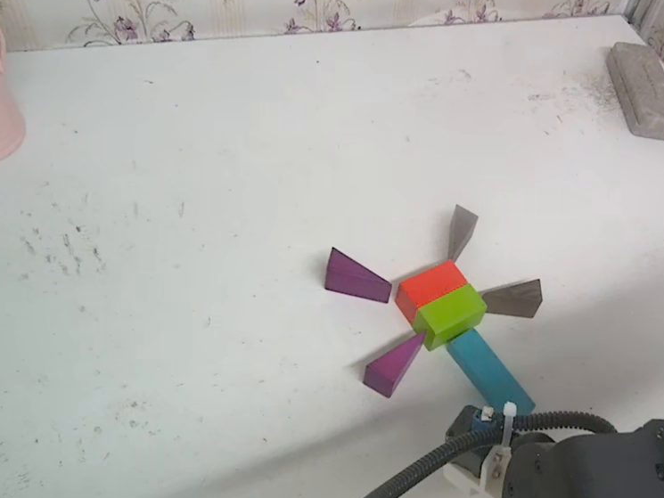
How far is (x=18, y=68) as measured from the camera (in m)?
0.702

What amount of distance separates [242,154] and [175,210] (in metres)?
0.092

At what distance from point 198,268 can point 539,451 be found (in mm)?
372

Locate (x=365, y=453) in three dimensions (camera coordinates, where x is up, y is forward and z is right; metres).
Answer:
(-0.152, 0.476, 0.029)

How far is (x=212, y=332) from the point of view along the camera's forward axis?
536 mm

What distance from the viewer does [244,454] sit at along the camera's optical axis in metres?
0.473

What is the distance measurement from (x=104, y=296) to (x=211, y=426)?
140 mm

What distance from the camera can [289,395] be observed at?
19.85 inches

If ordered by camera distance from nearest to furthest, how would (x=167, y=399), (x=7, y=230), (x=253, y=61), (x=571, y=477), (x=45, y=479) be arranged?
(x=571, y=477)
(x=45, y=479)
(x=167, y=399)
(x=7, y=230)
(x=253, y=61)

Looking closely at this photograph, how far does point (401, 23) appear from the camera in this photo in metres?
0.877

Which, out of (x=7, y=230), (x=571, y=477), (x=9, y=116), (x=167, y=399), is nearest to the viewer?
(x=571, y=477)

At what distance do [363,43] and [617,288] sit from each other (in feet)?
1.410

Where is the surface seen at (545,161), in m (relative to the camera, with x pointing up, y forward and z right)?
(0.101, 0.704, 0.260)

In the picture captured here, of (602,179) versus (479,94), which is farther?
(479,94)

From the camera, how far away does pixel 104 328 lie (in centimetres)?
53.4

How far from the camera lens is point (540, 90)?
0.792 meters

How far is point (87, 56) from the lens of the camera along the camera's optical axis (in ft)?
2.370

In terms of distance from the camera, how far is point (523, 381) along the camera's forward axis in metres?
0.520

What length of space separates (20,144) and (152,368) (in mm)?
251

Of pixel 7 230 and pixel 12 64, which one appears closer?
pixel 7 230

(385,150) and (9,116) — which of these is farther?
(385,150)

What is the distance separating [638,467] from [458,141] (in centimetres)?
51.7

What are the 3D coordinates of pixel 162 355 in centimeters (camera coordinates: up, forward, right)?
(-8.2, 52.0, -12.4)
